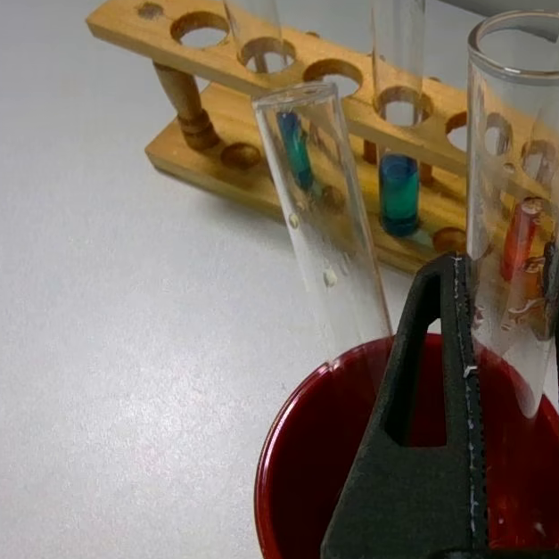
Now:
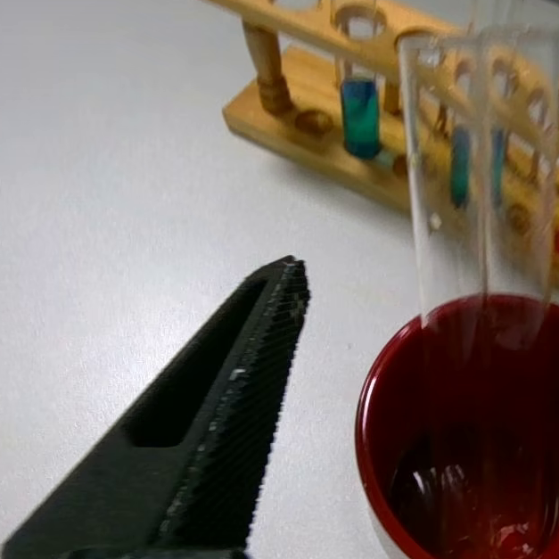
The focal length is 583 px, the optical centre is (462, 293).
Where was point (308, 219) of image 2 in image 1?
[239, 256]
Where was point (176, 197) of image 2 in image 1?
[100, 242]
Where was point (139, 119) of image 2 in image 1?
[59, 162]
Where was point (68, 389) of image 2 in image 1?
out of view
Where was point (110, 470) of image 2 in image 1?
on the gripper
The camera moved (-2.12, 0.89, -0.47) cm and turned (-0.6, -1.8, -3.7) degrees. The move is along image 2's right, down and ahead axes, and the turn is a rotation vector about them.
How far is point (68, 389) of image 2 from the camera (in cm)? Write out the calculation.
In image 1: out of view, so can't triangulate
Depth by eye ≈ 22.6 cm
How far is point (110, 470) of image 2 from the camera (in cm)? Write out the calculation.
In image 1: it moves with the camera, so can't triangulate
Depth by eye ≈ 7.5 cm
